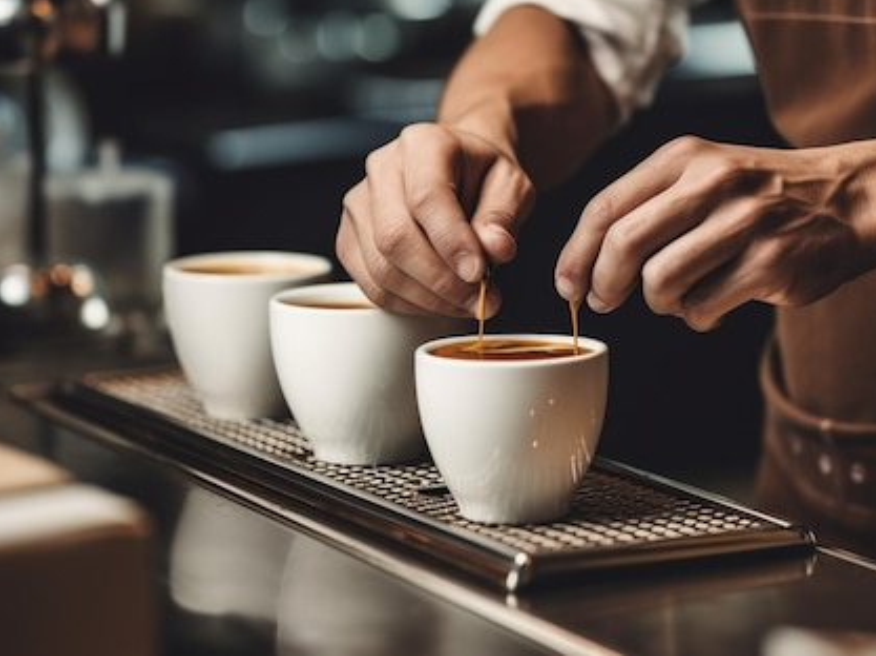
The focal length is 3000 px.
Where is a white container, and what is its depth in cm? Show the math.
Location: (513, 425)
Edge pixels: (431, 453), (606, 398)
Span in the image = √((606 - 431)² + (453 - 398)²) = 183 px
Real span ≈ 7.5 cm
Depth = focal length · real span / span in the image = 3000 · 7.5 / 183 = 123.0 cm
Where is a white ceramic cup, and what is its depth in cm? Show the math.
Location: (351, 373)
Edge pixels: (309, 287), (393, 461)
Span in the image = √((393 - 309)² + (461 - 287)²) = 193 px
Real span ≈ 8.5 cm
Depth = focal length · real span / span in the image = 3000 · 8.5 / 193 = 132.1 cm
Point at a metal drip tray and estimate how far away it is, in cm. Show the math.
Location: (421, 495)
Edge pixels: (43, 406), (805, 551)
Span in the image = √((805 - 43)² + (551 - 406)²) = 776 px
Real span ≈ 32.6 cm
Depth = focal length · real span / span in the image = 3000 · 32.6 / 776 = 126.0 cm
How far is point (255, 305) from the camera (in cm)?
140.6
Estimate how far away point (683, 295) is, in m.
1.271
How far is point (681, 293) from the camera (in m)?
1.265
